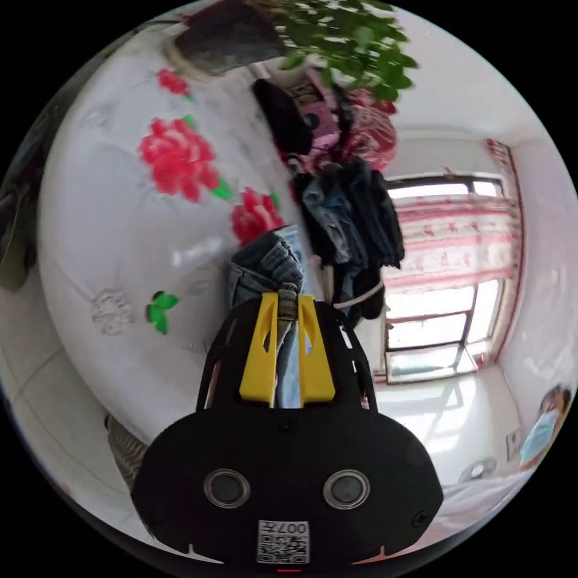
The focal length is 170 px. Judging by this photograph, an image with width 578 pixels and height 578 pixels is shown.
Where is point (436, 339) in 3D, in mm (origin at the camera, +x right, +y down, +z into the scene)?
(2757, 846, 2454)

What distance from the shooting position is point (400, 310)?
256.4 cm

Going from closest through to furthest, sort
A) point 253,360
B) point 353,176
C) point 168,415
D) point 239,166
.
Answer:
point 253,360, point 168,415, point 239,166, point 353,176

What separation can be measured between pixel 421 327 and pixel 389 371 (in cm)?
103.7

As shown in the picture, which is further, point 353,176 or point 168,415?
point 353,176

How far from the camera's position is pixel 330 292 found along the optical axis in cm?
88.3

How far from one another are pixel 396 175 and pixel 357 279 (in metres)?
1.469

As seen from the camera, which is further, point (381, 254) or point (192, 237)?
point (381, 254)

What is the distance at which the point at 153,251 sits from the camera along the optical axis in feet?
0.510

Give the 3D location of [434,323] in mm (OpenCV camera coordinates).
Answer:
(2573, 496, 2378)

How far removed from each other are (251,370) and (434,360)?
13.144 ft

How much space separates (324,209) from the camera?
0.598 metres

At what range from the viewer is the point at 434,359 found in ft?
8.260

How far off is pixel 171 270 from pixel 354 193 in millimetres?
567

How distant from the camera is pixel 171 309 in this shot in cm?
17.4

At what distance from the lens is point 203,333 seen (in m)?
0.214

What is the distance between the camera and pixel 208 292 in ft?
0.755

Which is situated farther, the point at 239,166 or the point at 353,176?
the point at 353,176

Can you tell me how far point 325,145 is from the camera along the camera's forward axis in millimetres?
783

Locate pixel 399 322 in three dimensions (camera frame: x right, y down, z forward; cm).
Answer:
(195.3, 48.7, 268.0)

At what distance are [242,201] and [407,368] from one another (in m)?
3.896

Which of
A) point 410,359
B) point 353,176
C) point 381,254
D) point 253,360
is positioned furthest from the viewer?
point 410,359

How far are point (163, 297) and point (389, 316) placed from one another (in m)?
3.199
